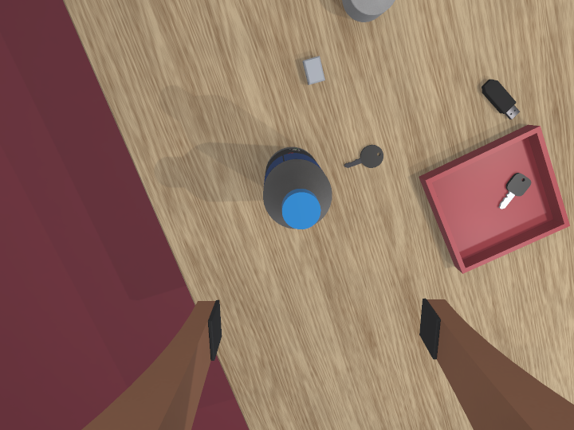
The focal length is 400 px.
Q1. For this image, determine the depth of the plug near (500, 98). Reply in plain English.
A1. Its depth is about 436 millimeters.

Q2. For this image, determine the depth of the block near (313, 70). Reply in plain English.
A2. Its depth is about 418 millimeters.

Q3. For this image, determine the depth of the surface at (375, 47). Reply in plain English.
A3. Its depth is about 426 millimeters.

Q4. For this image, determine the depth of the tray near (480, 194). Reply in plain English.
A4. Its depth is about 473 millimeters.

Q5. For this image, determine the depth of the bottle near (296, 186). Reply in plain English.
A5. Its depth is about 322 millimeters.

